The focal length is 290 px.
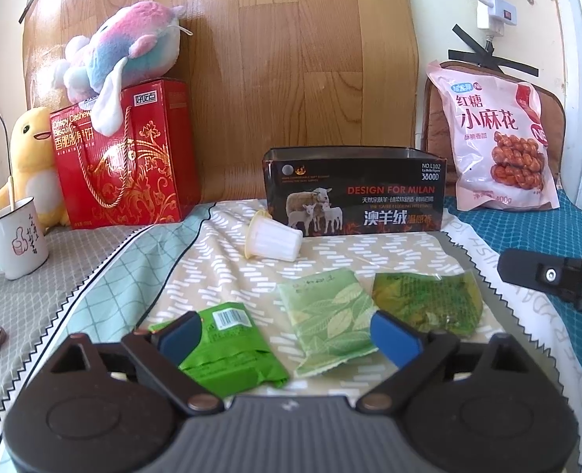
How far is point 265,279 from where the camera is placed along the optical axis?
0.239 meters

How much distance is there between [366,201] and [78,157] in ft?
1.296

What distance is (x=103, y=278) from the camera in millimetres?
235

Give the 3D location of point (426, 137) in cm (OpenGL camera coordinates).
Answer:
(22.3, 16.5, -42.6)

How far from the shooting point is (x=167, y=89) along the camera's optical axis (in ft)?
1.041

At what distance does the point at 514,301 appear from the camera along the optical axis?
18.3 centimetres

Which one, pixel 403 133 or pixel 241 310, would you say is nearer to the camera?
pixel 241 310

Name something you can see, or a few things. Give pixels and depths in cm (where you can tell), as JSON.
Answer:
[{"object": "open black box", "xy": [355, 192], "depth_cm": 29.4}, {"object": "white mug", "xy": [15, 238]}, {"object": "white jelly cup", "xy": [273, 242], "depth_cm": 25.5}, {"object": "red gift box", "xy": [125, 157], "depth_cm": 33.6}]

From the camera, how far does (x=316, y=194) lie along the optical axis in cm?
29.4

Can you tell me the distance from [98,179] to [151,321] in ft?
0.895

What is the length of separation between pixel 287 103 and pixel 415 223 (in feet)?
0.838

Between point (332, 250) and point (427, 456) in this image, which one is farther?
point (332, 250)

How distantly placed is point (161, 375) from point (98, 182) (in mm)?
390

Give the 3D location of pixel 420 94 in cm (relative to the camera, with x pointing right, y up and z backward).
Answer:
(21.1, 23.4, -40.6)

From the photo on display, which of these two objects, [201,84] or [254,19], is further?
[201,84]

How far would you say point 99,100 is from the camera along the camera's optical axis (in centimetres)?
26.4

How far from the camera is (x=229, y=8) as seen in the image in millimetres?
338

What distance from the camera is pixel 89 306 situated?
7.78 inches
